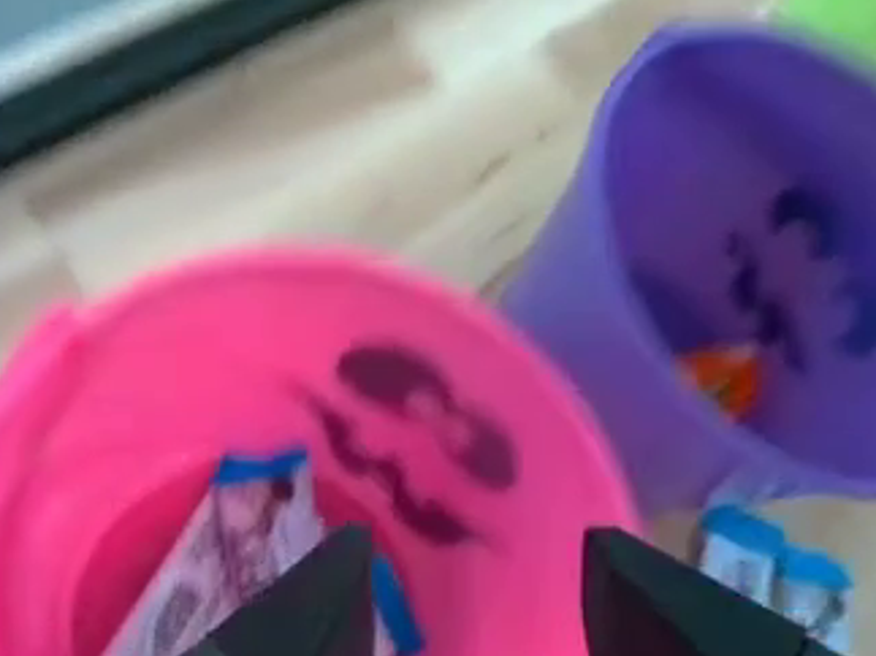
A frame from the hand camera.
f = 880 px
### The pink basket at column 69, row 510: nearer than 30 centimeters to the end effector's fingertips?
yes

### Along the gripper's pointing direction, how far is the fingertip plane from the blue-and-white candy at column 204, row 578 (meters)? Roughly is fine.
0.13 meters forward.

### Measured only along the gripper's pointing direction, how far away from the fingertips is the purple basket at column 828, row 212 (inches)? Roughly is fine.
Roughly 9 inches ahead of the tips.

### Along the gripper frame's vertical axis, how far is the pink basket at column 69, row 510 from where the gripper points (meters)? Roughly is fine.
Shift 0.05 meters down.

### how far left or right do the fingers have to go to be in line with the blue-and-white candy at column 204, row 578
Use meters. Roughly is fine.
Should be 0.07 meters left.

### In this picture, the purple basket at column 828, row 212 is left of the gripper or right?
Right, as far as I can tell.

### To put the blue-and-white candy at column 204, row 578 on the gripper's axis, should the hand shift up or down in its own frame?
It's down in the gripper's frame.

